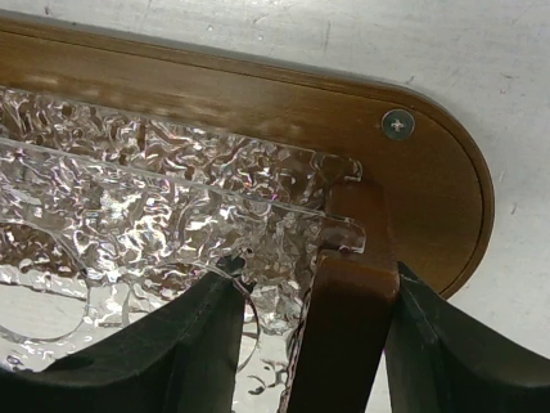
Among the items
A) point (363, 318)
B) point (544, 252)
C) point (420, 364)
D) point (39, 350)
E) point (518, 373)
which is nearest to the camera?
point (518, 373)

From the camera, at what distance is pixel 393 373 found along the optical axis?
4.80 inches

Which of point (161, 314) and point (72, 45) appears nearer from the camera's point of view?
point (161, 314)

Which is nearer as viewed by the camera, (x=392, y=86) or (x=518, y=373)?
(x=518, y=373)

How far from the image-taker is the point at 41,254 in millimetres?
133

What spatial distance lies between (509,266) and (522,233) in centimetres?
1.7

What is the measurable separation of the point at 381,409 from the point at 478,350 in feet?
0.668

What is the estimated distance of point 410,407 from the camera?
3.97 inches

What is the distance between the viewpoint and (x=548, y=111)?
0.189 m

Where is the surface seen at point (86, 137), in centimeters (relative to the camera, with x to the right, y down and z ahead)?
(-6.3, -2.4, 17.8)

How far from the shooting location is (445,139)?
173mm

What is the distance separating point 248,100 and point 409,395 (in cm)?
11.4

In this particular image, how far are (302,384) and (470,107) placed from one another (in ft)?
0.428

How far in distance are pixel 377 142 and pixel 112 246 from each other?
96mm

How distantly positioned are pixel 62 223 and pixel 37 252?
0.038 feet

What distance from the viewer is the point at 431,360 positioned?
0.267ft

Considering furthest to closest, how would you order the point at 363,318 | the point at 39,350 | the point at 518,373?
the point at 39,350, the point at 363,318, the point at 518,373

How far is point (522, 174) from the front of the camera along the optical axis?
0.200 metres

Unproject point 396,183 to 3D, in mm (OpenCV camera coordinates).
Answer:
(44, -8, 182)

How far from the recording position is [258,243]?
0.123 m

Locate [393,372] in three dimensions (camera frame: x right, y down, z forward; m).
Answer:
(0.029, 0.041, 0.122)

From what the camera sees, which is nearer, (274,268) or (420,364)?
(420,364)

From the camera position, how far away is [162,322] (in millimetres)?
97
